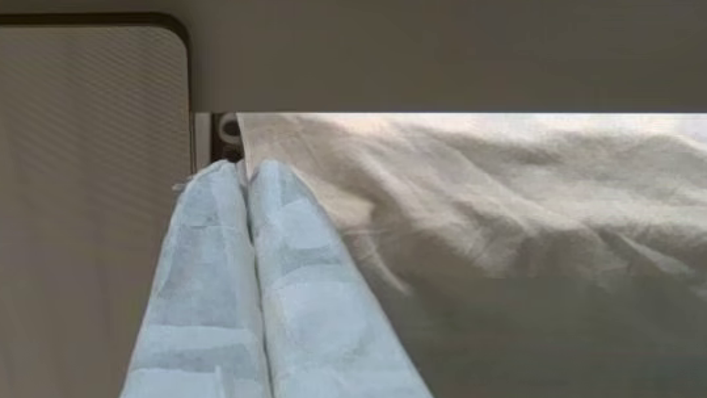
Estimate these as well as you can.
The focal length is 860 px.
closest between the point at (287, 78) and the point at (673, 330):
The point at (287, 78)
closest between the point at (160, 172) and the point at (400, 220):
The point at (160, 172)
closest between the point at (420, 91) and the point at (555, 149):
The point at (420, 91)
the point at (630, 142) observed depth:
861 millimetres
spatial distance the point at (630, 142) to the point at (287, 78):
442 millimetres
